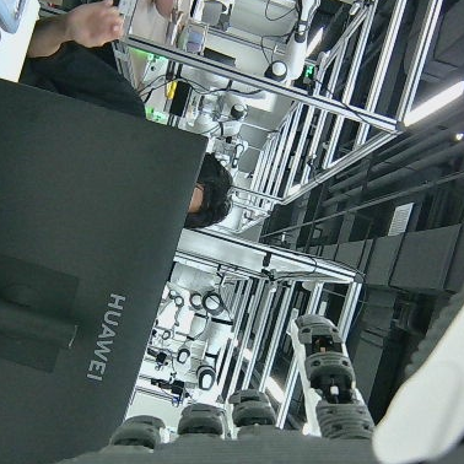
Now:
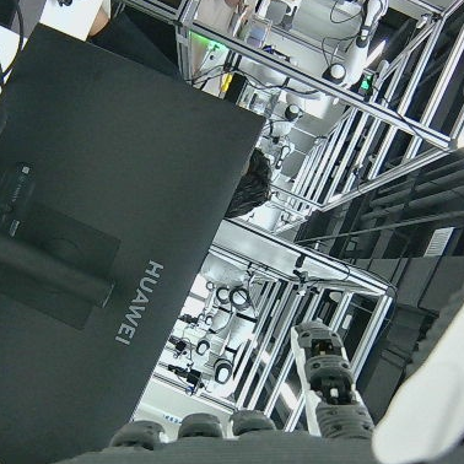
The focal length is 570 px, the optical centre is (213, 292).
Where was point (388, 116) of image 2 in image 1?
[334, 106]
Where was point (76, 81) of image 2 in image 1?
[13, 124]
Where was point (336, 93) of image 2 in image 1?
[280, 91]
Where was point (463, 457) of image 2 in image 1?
on the gripper
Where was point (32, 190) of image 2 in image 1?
out of view
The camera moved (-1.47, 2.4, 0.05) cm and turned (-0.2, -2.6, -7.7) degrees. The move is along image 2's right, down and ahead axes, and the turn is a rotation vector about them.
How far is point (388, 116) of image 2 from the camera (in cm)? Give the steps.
In image 1: (334, 106)
Lens distortion: small
With the camera's turn undone = (334, 106) rotated by (0.2, 2.6, 7.7) degrees = (386, 121)
Disparity in y = 121 - 116 = 5 px, too small to triangulate
Depth ≈ 223.6 cm
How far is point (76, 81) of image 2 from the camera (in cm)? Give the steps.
In image 1: (13, 124)
Lens distortion: small
With the camera's turn undone = (13, 124) rotated by (0.2, 2.6, 7.7) degrees = (65, 101)
Disparity in y = 101 - 81 = 20 px
Pixels from centre = 101 - 292 = -191 px
Depth = (focal length × move down - pixels from centre × move ahead) / disparity = (570 × 2.4 - (-191) × 0.05) / 20 = (1368 - (-9.55)) / 20 = 1377.55 / 20 = 68.9 cm
